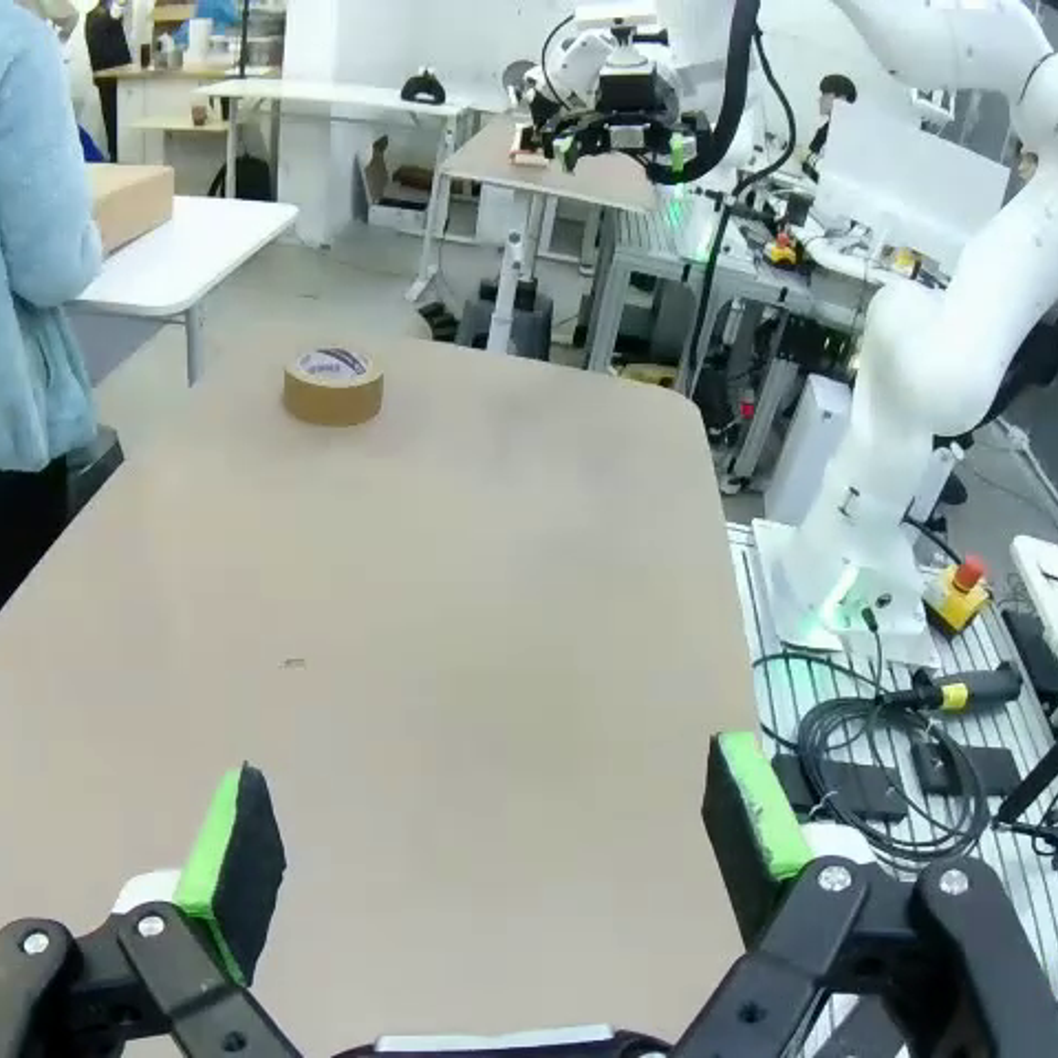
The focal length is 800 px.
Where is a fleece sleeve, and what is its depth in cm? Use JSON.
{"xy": [42, 192], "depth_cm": 66.7}
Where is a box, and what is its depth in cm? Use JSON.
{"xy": [131, 197], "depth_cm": 124.6}
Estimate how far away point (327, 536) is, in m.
0.691
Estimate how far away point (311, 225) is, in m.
4.044
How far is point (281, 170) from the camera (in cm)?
385.7
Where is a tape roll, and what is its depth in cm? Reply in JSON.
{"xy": [331, 384], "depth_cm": 81.6}
